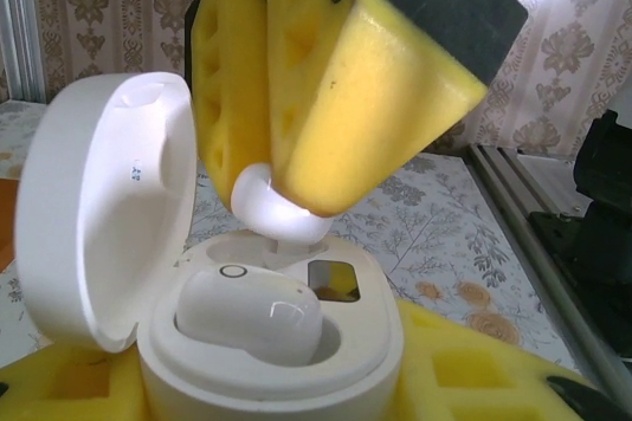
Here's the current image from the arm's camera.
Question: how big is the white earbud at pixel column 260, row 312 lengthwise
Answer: 2.0 centimeters

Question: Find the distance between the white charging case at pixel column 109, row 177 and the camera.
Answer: 7.0 centimeters

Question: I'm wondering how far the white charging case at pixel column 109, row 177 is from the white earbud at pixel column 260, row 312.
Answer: 3.0 centimeters

